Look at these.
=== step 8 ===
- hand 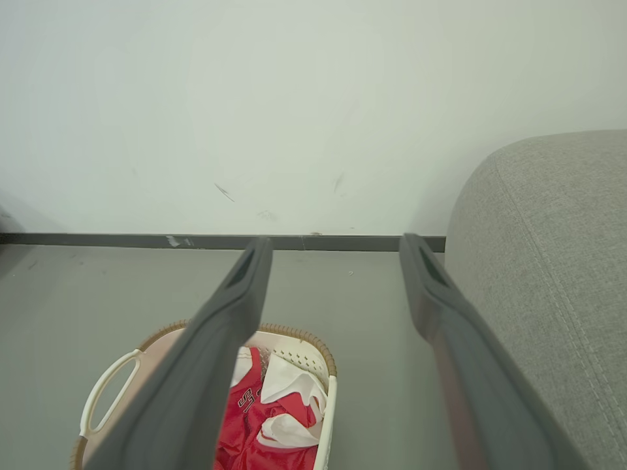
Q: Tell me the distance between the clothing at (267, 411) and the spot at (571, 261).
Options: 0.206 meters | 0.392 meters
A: 0.392 meters
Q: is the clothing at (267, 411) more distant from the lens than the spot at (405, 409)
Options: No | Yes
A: No
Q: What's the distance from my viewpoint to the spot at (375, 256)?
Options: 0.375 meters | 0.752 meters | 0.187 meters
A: 0.752 meters
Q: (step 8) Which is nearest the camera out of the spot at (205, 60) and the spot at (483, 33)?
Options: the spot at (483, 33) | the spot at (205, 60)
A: the spot at (483, 33)
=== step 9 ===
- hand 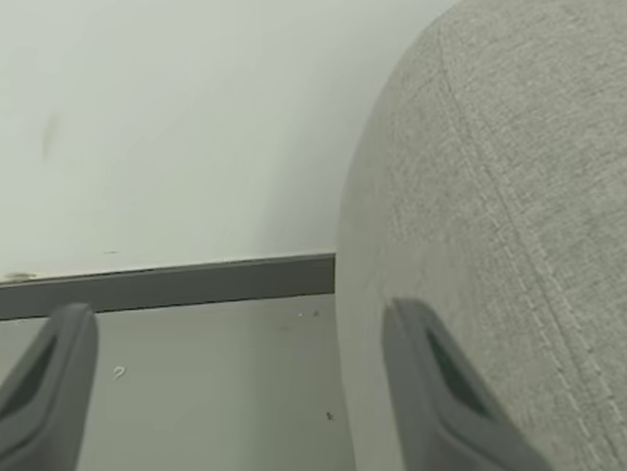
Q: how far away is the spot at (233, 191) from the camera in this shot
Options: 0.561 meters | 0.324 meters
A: 0.561 meters
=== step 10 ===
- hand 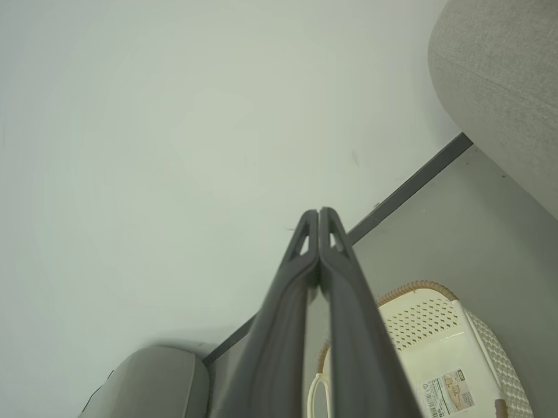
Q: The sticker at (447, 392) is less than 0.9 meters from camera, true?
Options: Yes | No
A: Yes
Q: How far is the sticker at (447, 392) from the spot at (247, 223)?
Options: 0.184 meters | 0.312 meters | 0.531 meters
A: 0.531 meters
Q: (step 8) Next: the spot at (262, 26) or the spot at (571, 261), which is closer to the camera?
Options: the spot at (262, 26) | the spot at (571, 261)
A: the spot at (571, 261)
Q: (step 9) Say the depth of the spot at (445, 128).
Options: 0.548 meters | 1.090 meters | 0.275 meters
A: 0.275 meters
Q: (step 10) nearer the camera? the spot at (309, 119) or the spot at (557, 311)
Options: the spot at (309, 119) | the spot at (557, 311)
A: the spot at (557, 311)
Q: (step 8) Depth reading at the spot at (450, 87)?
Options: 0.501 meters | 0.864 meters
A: 0.501 meters
